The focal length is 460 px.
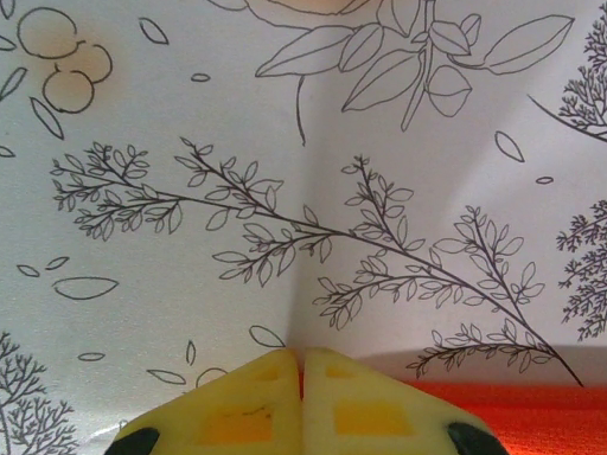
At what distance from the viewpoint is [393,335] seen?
0.099 meters

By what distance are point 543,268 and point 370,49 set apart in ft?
0.199

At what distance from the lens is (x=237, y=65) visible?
0.082 metres

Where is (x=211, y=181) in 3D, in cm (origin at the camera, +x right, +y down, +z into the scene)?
(-1.7, -0.9, 8.6)

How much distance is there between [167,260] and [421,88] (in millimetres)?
59

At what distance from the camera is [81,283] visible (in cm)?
8.6

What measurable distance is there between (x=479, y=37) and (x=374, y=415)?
72 millimetres

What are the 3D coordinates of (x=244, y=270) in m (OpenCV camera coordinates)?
(-0.012, 0.008, 0.091)

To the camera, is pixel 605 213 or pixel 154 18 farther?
pixel 605 213

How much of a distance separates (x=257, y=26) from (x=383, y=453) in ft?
0.232

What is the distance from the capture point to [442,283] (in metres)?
0.099

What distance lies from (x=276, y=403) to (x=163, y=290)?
0.105 ft

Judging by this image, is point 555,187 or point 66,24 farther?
point 555,187

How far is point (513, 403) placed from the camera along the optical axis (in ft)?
0.354

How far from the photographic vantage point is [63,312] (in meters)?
0.086

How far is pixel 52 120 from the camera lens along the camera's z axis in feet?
0.258

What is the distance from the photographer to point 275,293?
9.3 cm

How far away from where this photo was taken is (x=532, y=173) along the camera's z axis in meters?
0.097

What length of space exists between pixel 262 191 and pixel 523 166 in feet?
0.179

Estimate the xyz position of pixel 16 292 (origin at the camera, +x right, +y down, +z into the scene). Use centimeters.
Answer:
(-5.3, 1.2, 8.4)
